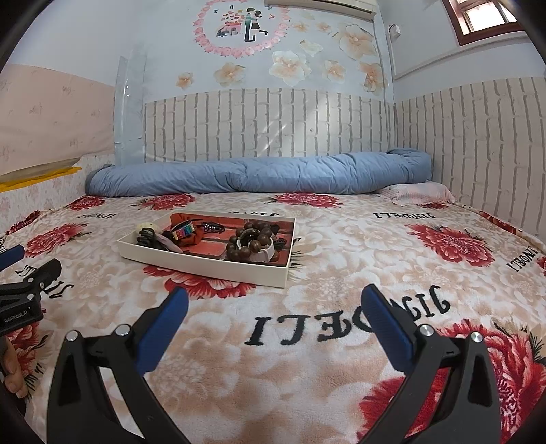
depth of the point at (x=363, y=112)
(A) 325.1 centimeters (B) 76.9 centimeters (C) 124.3 centimeters (D) 201.1 centimeters
Answer:
C
Tell me the distance from the camera to the point at (x=324, y=80).
(A) 227.3 centimeters (B) 117.0 centimeters
Answer:
B
Checking: how far is the point at (x=362, y=80) from my camera right now?
(A) 54.0 centimeters (B) 116.0 centimeters (C) 249.5 centimeters
Answer:
B
Tell me whether the point at (x=346, y=377) is closer to the camera than the point at (x=148, y=121).
(A) No (B) Yes
Answer:
B
Now determine: the point at (x=241, y=139) or the point at (x=395, y=312), which is farther from the camera?
(A) the point at (x=395, y=312) (B) the point at (x=241, y=139)
Answer:
B
Find the real distance, not the image one, between the point at (x=346, y=377) and the point at (x=395, y=312).
(A) 7.3 centimeters (B) 12.1 centimeters (C) 4.4 centimeters
Answer:
B
